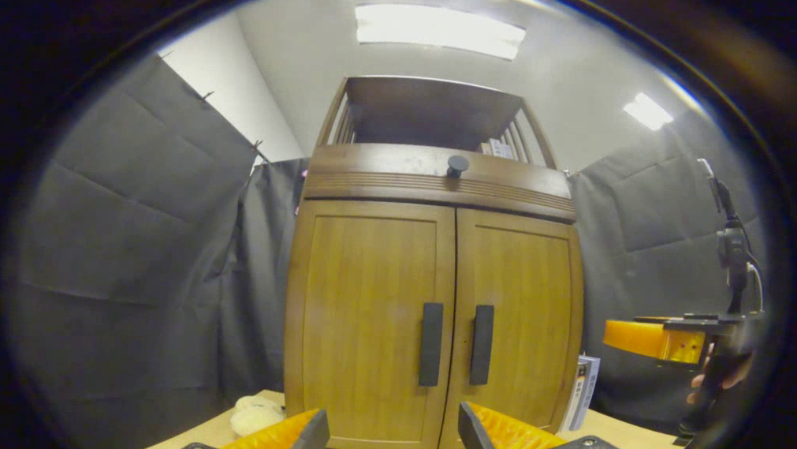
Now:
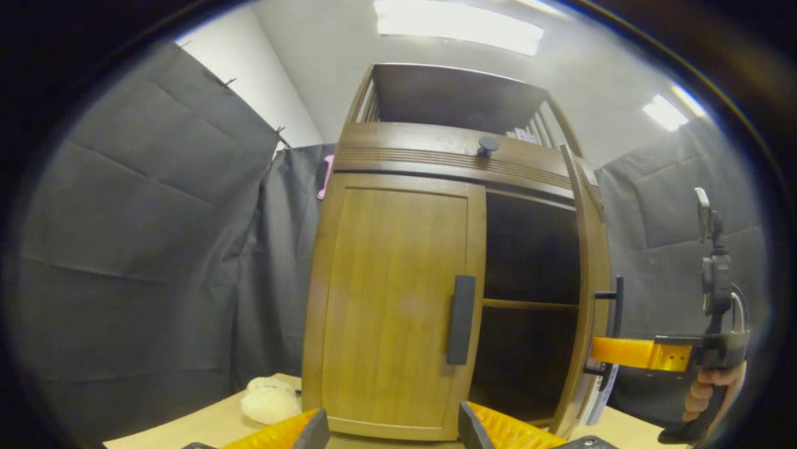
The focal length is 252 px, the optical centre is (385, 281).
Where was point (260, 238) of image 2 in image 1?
[240, 257]
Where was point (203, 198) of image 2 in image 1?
[183, 221]
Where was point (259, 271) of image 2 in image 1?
[235, 286]
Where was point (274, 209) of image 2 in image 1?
[246, 229]
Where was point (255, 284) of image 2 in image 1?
[232, 298]
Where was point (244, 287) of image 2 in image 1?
[223, 301]
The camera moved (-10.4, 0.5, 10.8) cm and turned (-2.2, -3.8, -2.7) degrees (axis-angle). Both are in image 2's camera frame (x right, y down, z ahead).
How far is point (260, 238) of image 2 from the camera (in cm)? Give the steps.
Match in image 1: (240, 257)
Lens distortion: too large to triangulate
Estimated depth: about 109.0 cm
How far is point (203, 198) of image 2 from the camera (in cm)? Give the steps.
Match in image 1: (183, 221)
Lens distortion: too large to triangulate
Estimated depth: about 84.3 cm
